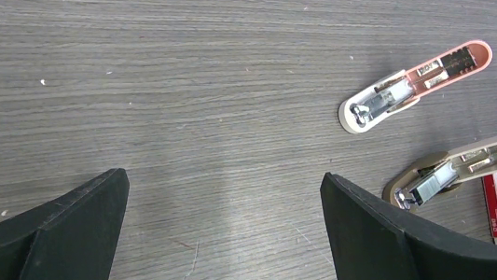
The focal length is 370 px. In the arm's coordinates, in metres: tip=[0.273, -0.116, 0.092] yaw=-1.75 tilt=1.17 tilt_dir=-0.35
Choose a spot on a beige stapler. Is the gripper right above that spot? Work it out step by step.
Beige stapler: pixel (462, 173)
Spot straight below the gripper: (176, 195)
Gap right in the image ≈ 0.218 m
Gap up in the image ≈ 0.023 m
Image right, in the arm's axes = (cos(yaw), sin(yaw)) = (cos(-1.75), sin(-1.75)) = (-0.178, -0.984)
Image up, in the arm's axes = (-sin(yaw), cos(yaw)) = (0.984, -0.178)
Move = gap right × image right + gap up × image up = 0.218 × (-0.178, -0.984) + 0.023 × (0.984, -0.178) = (-0.016, -0.219) m
New position = tip + move = (0.273, -0.116) + (-0.016, -0.219) = (0.257, -0.335) m
Distance to move = √((-0.016)² + (-0.219)²) = 0.220 m
Lined up (within 0.02 m)? 0.220 ≥ 0.02, so no
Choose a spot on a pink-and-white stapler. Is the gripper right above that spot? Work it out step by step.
Pink-and-white stapler: pixel (415, 86)
Spot straight below the gripper: (176, 195)
Gap right in the image ≈ 0.179 m
Gap up in the image ≈ 0.088 m
Image right, in the arm's axes = (cos(yaw), sin(yaw)) = (cos(-1.75), sin(-1.75)) = (-0.178, -0.984)
Image up, in the arm's axes = (-sin(yaw), cos(yaw)) = (0.984, -0.178)
Move = gap right × image right + gap up × image up = 0.179 × (-0.178, -0.984) + 0.088 × (0.984, -0.178) = (0.055, -0.192) m
New position = tip + move = (0.273, -0.116) + (0.055, -0.192) = (0.328, -0.308) m
Distance to move = √(0.055² + (-0.192)²) = 0.200 m
Lined up (within 0.02 m)? 0.200 ≥ 0.02, so no
